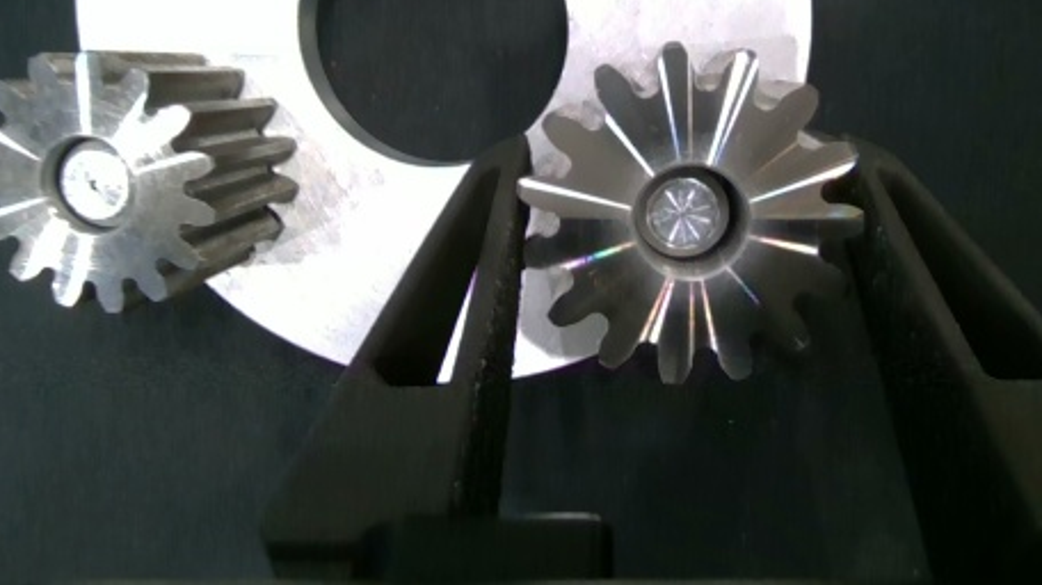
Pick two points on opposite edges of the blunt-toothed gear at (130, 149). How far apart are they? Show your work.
True size ≈ 4.0 cm
Endpoints: (130, 53), (130, 302)
Size in the image = 302 − 53 = 249 px
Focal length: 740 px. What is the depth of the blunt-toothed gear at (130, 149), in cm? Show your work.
Distance = focal length × true size ÷ size in the image = 740 × 4.0 ÷ 249 = 11.9 cm
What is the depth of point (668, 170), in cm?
9.9
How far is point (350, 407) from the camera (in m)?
0.073
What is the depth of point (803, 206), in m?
0.100
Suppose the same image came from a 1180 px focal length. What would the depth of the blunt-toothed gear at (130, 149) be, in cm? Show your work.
Distance = focal length × true size ÷ size in the image = 1180 × 4.0 ÷ 249 = 19.0 cm
